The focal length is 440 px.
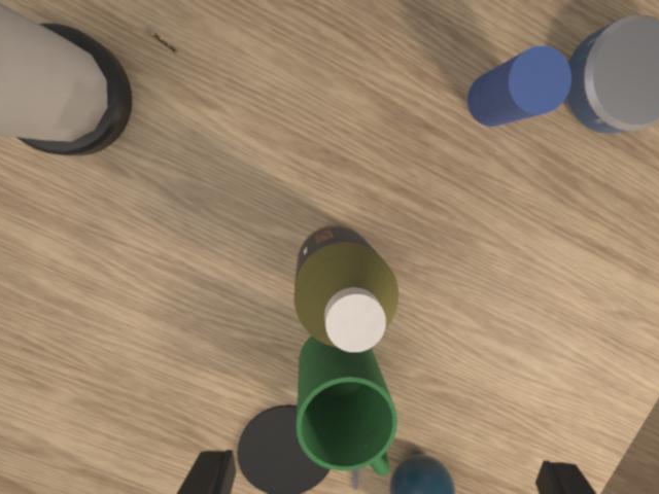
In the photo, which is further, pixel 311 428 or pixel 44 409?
pixel 44 409

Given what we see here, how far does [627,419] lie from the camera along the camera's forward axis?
0.410 metres

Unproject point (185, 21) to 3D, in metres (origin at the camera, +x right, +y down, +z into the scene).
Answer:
(-0.107, -0.169, 0.334)

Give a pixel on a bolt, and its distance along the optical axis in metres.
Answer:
(163, 41), 0.332 metres

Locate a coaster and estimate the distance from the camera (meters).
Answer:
(277, 454), 0.390 meters

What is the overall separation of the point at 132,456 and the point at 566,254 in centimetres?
41.8

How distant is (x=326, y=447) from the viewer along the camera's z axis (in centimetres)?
30.8

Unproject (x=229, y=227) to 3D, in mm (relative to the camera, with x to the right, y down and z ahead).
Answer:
(-81, -15, 360)

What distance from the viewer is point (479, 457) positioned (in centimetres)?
40.7

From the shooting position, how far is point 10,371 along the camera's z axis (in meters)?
0.369

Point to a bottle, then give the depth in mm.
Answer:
(344, 287), 233 mm

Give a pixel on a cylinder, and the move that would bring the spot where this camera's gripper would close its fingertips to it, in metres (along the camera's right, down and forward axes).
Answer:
(521, 87), offset (0.111, -0.161, 0.169)

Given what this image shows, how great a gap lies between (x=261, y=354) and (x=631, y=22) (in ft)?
1.277

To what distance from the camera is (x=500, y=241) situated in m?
0.374

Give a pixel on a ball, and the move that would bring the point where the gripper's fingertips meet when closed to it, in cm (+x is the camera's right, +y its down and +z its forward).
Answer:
(421, 477), offset (6.2, 13.3, 24.6)

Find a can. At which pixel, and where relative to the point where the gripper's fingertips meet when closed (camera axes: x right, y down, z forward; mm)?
[627,75], offset (211, -187, 210)

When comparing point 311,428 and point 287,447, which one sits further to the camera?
point 287,447

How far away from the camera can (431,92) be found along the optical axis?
0.351 m

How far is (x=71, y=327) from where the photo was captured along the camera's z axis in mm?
366

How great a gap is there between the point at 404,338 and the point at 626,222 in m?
0.223

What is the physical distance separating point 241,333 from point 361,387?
0.114m

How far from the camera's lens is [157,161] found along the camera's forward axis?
13.73 inches
